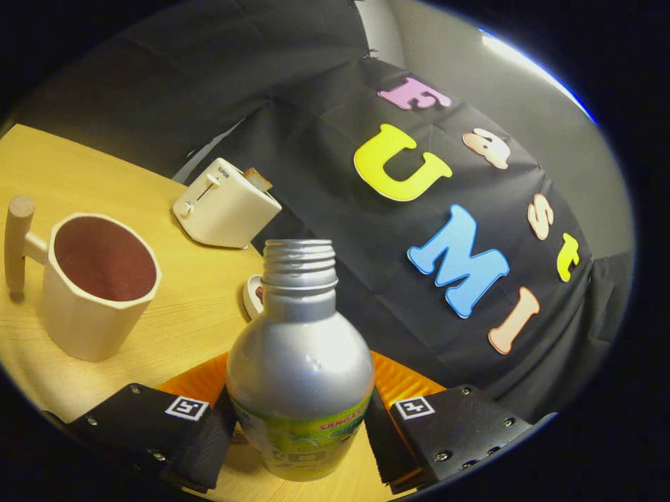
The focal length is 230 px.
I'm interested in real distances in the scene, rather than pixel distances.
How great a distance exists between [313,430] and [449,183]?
0.861 m

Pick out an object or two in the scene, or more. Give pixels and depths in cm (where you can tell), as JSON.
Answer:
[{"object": "orange ribbed coaster", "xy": [403, 380], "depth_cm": 9.4}, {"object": "wooden table", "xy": [180, 328], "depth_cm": 21.9}, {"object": "bottle", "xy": [299, 362], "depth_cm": 7.2}, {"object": "cream faceted cup", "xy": [96, 286]}, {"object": "cream toaster", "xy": [225, 206], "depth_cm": 38.7}]

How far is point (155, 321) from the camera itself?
0.634 ft

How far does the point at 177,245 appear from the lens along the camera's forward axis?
0.365 m

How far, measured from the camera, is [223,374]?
0.092 metres

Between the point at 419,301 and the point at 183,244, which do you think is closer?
the point at 183,244

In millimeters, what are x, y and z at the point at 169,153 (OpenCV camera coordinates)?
(-675, -500, 700)

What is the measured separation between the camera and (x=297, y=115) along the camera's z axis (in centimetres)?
79.5

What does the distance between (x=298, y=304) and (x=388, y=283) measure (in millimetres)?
635

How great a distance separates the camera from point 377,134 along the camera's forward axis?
76.3cm

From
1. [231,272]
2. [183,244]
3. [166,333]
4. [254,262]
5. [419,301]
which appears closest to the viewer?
[166,333]

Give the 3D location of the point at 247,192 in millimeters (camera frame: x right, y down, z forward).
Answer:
(-163, -130, 400)

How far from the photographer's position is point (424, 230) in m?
0.701

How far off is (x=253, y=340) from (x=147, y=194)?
588 mm

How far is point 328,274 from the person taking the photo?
0.287 feet

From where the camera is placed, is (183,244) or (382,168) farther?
(382,168)

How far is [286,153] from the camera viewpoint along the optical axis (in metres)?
0.768

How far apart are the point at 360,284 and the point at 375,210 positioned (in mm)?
271
